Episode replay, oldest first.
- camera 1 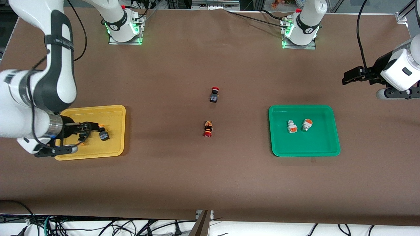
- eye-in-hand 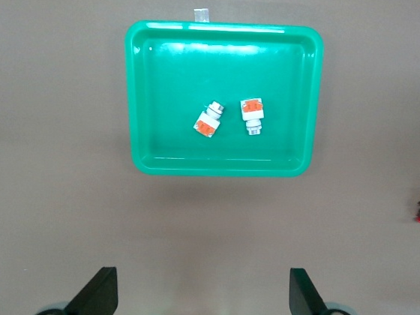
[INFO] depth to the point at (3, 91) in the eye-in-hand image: 53.6 cm.
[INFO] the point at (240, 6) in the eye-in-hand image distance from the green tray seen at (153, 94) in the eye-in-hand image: 21.3 cm.
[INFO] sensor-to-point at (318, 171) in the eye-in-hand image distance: 57.0 cm.
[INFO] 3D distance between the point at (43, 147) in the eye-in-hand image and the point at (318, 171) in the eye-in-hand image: 53.3 cm.
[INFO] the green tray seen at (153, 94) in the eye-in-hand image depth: 53.5 cm.
